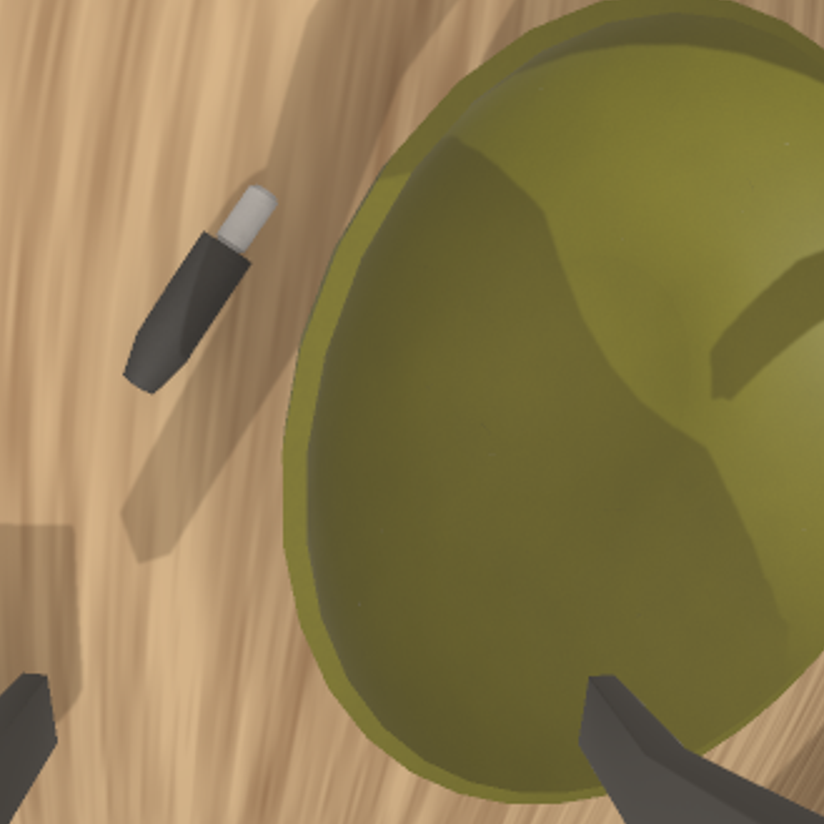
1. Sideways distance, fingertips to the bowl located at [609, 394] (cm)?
6.0 cm right
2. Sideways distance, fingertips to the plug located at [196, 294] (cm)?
1.9 cm left
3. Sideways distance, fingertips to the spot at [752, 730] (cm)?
14.8 cm right
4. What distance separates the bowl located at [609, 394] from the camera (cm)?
~14.2 cm
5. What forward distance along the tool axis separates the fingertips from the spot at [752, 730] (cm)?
~8.0 cm
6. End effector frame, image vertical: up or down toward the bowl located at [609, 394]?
Up
